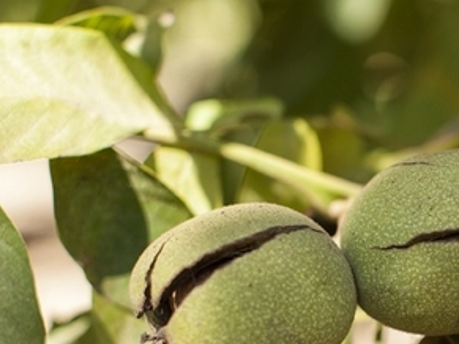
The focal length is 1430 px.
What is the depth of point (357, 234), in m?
0.32
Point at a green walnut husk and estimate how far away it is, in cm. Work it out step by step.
Position in the image: (243, 297)
Opposite edges: (133, 303), (354, 289)
Size in the image = √((354 - 133)² + (303 - 289)²) = 221 px
Physical size ≈ 4.6 cm
Depth = focal length × physical size / size in the image = 1430 × 4.6 / 221 = 29.8 cm
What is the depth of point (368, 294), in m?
0.32
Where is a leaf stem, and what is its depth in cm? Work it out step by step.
Position in the image: (262, 163)
Opposite edges: (145, 133), (358, 191)
Size in the image = √((358 - 145)² + (191 - 133)²) = 221 px
Physical size ≈ 5.8 cm
Depth = focal length × physical size / size in the image = 1430 × 5.8 / 221 = 37.5 cm
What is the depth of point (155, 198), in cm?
35.2
